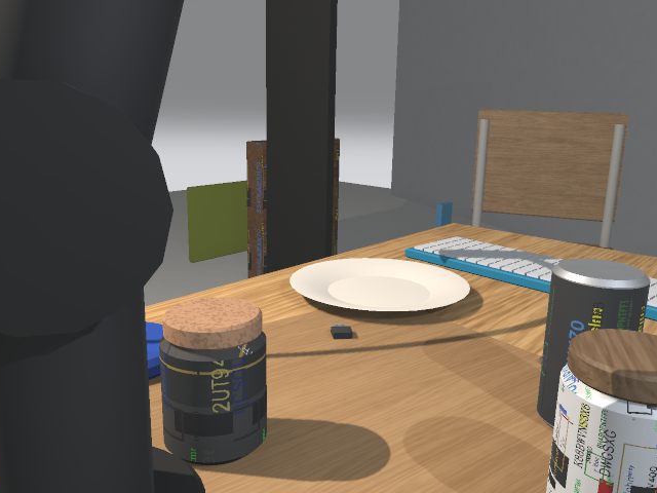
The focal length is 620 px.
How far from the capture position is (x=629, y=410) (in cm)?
29.7

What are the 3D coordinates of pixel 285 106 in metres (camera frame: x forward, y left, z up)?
(2.355, 0.162, 0.533)

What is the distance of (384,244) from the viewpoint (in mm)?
1026

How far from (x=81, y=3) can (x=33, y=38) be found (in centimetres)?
2.2

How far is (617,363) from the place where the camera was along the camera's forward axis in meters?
0.31

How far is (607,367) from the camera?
0.993 ft

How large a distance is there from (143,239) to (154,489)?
0.16 metres

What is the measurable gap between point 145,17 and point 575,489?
306mm

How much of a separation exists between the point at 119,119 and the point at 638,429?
0.27 m

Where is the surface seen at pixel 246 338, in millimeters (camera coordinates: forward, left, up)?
(398, 52, -59)

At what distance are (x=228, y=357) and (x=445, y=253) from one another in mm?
577

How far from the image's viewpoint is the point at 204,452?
400 mm

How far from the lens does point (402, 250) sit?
994 mm

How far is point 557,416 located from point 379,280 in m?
0.48

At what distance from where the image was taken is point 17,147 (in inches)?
8.71

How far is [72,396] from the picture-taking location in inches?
10.40

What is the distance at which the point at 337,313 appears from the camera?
697 mm

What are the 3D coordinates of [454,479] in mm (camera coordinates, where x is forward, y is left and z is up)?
(399, -81, -151)
